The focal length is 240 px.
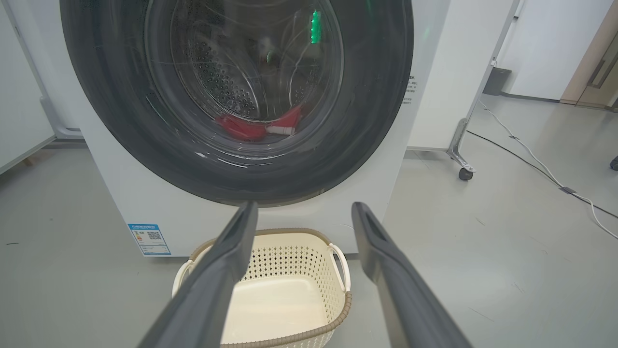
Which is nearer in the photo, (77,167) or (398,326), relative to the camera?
(398,326)

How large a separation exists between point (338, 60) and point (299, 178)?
20.6 cm

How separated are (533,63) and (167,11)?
3.439 meters

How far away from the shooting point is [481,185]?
1.011 metres

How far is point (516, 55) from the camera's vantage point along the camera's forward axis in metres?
2.390

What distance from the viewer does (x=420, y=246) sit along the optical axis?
2.306 feet

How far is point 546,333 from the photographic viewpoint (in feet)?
1.647

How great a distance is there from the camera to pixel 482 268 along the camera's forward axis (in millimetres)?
645

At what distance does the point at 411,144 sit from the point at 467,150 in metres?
0.451

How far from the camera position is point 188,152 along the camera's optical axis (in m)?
0.405

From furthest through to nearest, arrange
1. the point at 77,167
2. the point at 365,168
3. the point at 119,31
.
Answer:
the point at 77,167 → the point at 365,168 → the point at 119,31

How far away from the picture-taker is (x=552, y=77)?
241.5 centimetres

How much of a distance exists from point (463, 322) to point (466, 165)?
29.36 inches

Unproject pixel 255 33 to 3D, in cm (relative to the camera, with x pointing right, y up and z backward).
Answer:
(-9.4, 26.3, -40.0)

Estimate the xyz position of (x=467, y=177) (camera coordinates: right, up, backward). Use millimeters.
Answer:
(694, 36, -1026)

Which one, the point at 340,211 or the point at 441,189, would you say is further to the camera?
the point at 441,189

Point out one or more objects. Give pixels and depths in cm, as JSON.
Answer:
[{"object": "clothes", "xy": [241, 127], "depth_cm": 47.5}, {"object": "drum", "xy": [222, 81], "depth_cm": 44.8}]

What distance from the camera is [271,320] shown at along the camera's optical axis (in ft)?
1.617
